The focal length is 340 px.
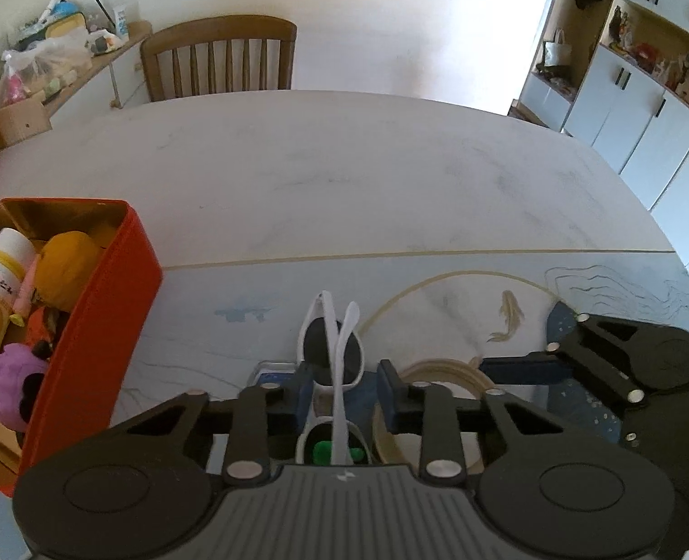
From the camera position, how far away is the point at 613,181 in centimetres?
40.7

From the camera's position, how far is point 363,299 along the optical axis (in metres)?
0.224

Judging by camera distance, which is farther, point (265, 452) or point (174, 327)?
point (174, 327)

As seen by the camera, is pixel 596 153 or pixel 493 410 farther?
pixel 596 153

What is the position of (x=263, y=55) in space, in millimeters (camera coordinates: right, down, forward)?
(-230, -646, 796)

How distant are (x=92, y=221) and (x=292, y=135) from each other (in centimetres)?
22.4

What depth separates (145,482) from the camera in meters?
0.047

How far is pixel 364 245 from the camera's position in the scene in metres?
0.253

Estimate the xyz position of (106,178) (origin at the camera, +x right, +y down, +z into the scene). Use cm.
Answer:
(-24.7, -10.7, 27.7)

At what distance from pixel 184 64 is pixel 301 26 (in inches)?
14.32

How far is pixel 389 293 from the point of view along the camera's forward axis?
0.230 meters

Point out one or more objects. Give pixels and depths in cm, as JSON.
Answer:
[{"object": "tabletop", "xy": [348, 176], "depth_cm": 30.0}]

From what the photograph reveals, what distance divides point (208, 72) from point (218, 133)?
0.718 meters

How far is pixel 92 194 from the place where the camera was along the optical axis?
26.3 centimetres

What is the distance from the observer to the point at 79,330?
0.127 metres

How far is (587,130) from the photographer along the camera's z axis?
1767 mm

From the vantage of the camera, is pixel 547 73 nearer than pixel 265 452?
No

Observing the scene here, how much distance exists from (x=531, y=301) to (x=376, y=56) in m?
1.000
